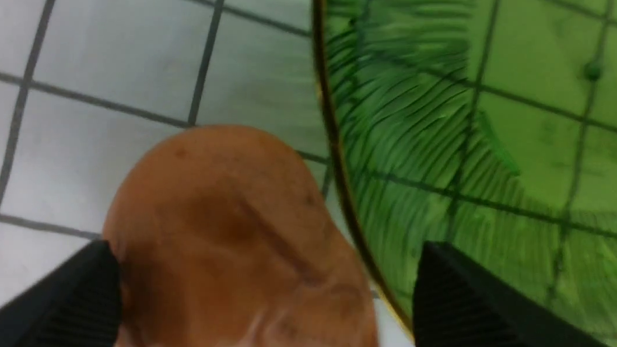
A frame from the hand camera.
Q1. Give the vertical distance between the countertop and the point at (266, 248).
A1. 2.1 inches.

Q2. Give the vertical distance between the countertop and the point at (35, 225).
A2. 0.0 inches.

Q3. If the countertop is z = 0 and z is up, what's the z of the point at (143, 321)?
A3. 1.9 inches.

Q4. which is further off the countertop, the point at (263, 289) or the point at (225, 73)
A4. The point at (263, 289).

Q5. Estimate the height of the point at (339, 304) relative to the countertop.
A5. 2.2 inches.

